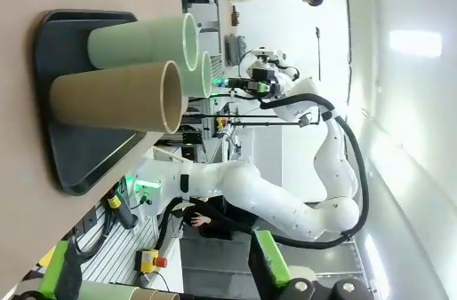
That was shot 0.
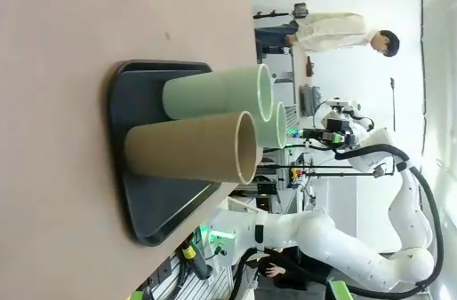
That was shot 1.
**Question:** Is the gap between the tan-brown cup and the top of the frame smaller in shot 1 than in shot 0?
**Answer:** No.

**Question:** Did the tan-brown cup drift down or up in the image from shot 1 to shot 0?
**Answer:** Up.

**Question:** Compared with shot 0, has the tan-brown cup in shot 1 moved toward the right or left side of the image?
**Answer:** Right.

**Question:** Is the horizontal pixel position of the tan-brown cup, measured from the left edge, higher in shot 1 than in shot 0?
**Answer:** Yes.

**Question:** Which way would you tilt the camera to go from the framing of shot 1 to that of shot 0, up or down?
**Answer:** Down.

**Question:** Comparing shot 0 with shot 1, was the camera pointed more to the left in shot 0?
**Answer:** No.

